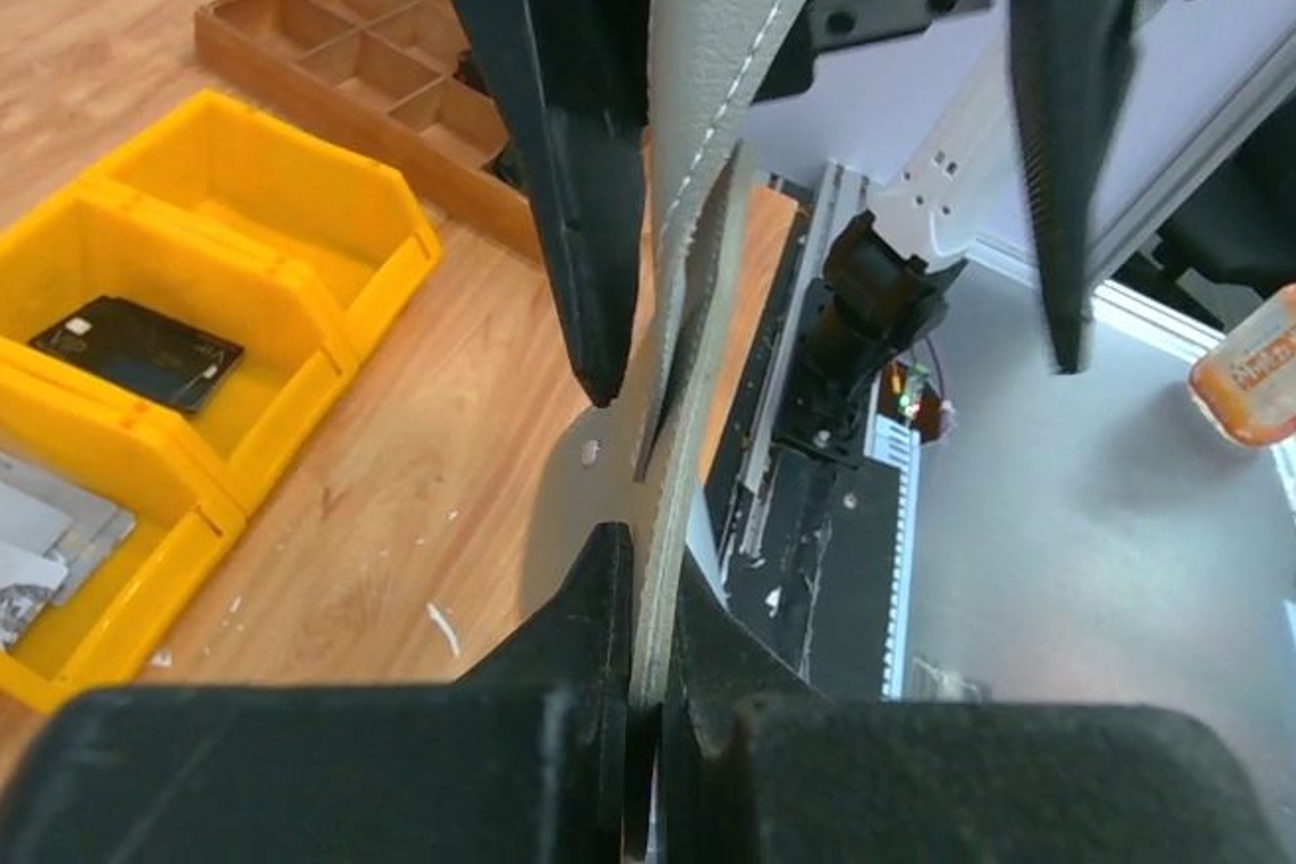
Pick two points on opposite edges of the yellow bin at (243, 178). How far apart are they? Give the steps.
Real size ≈ 18.7 cm
Opposite edges: (157, 123), (418, 289)
Size in the image = sqrt((418 - 157)^2 + (289 - 123)^2) = 309 px
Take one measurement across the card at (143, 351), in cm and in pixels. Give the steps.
Real size ≈ 9.4 cm
Opposite edges: (63, 320), (219, 382)
Size in the image = sqrt((219 - 63)^2 + (382 - 320)^2) = 168 px
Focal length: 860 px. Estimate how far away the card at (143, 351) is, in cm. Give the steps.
Distance = focal length * real size / size in the image = 860 * 9.4 / 168 = 48.1 cm
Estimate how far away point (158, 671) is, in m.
0.035
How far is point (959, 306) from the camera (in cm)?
79.5
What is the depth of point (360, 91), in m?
0.711
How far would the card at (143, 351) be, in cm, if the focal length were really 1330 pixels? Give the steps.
Distance = focal length * real size / size in the image = 1330 * 9.4 / 168 = 74.4 cm
